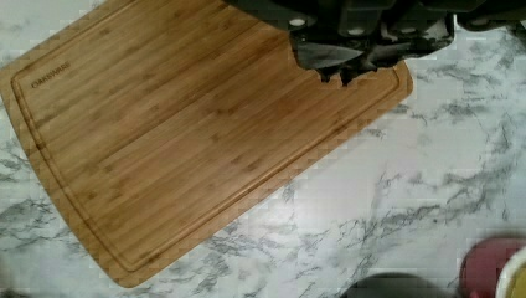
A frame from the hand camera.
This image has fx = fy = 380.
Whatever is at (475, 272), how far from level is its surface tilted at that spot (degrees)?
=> 86 degrees
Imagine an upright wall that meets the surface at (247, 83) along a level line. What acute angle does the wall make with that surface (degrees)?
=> 89 degrees
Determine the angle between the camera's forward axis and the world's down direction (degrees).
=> 7 degrees
